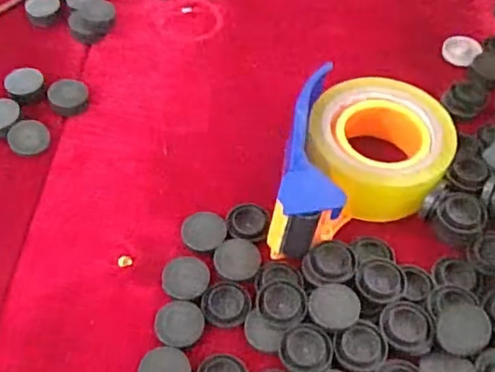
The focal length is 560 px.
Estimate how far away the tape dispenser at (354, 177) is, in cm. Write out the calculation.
Opposite edges: (329, 63), (329, 239)
Actual span ≈ 12.6 cm
Span in pixels = 239 − 63 = 176 px
Distance from the camera = focal length × actual span / span in pixels = 560 × 12.6 / 176 = 40.1 cm
